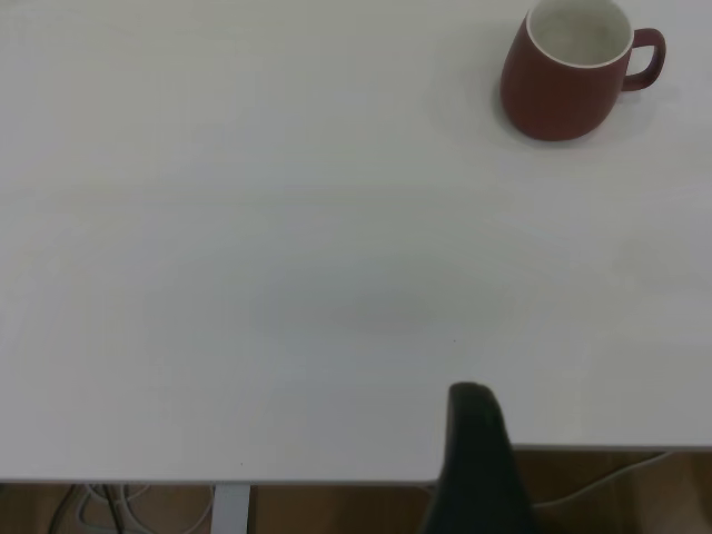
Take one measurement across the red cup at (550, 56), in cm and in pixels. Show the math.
True size ≈ 8.9 cm
Edge pixels: (516, 35), (615, 97)
Size in the image = √((615 - 516)² + (97 - 35)²) = 117 px
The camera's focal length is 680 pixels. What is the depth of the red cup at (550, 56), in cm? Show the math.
Depth = focal length × true size / size in the image = 680 × 8.9 / 117 = 51.7 cm
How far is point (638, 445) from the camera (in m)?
0.46
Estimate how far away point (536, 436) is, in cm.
45.8
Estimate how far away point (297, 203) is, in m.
0.54
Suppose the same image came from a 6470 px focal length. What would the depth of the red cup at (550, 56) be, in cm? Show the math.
Depth = focal length × true size / size in the image = 6470 × 8.9 / 117 = 492.2 cm
